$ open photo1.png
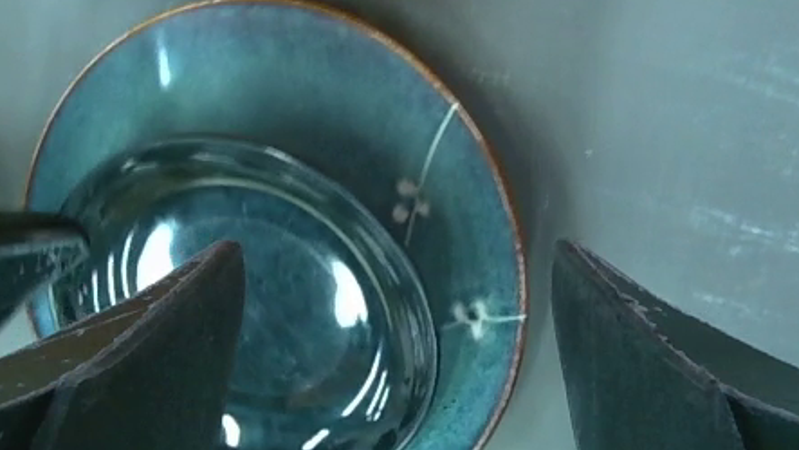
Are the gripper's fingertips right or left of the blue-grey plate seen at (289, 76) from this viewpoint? right
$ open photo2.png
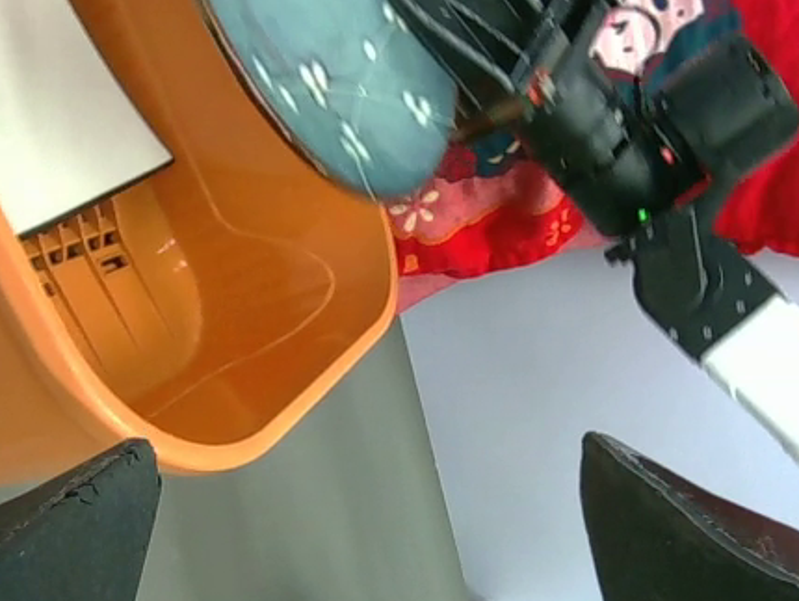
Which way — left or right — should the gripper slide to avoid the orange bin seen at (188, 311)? right
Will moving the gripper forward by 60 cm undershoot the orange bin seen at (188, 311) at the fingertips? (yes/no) no
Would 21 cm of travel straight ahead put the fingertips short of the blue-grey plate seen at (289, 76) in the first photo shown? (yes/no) no
